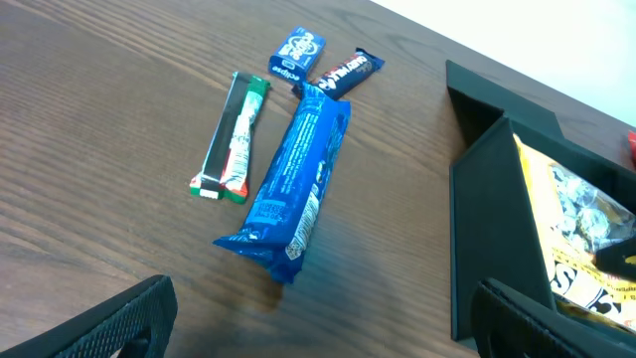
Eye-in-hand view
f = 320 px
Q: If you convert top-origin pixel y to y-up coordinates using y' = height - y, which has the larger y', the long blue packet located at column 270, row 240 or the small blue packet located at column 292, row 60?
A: the small blue packet
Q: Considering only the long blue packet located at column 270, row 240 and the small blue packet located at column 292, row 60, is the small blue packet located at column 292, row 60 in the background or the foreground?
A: the background
